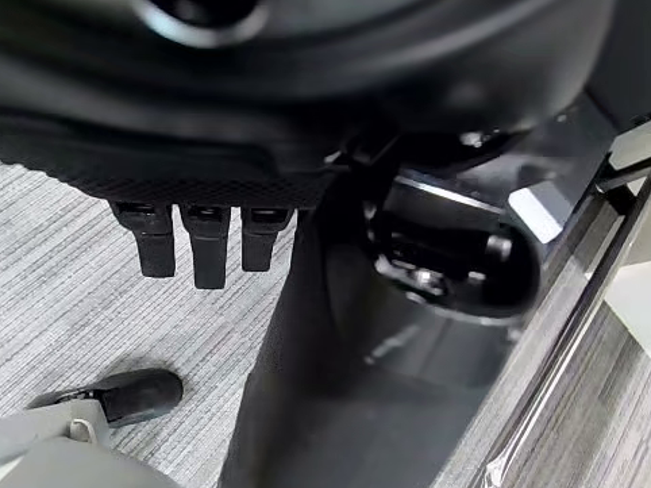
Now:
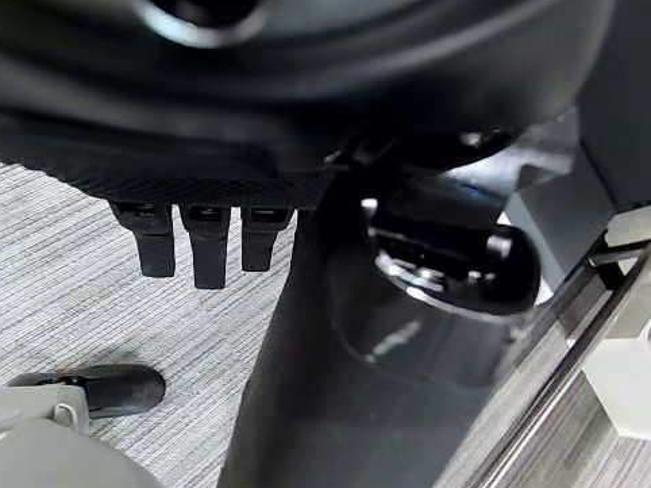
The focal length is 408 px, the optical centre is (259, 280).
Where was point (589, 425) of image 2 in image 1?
[620, 356]
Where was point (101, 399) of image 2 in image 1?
[121, 407]
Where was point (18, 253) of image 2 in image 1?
[13, 277]
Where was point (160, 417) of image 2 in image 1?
[182, 415]
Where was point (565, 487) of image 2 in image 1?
[603, 422]
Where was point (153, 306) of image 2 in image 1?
[157, 308]
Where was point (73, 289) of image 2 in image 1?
[75, 304]
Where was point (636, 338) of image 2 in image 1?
out of view
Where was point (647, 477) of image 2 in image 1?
out of view
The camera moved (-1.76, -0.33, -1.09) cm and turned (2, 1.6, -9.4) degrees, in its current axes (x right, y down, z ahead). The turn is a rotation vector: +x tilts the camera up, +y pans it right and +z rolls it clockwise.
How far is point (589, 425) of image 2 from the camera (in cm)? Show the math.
Match in image 1: (620, 356)
Lens distortion: small
Without the rotation = (620, 356) rotated by (-2, -1.6, 9.4) degrees = (586, 425)
Parallax in x = 586 - 589 = -3 px, too small to triangulate
Depth by eye ≈ 92.7 cm
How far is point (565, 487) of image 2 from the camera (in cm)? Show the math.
Match in image 1: (603, 422)
Lens distortion: small
Without the rotation = (603, 422) rotated by (-2, -1.6, 9.4) degrees = (560, 488)
Parallax in x = 560 - 565 = -5 px, too small to triangulate
Depth by eye ≈ 87.5 cm
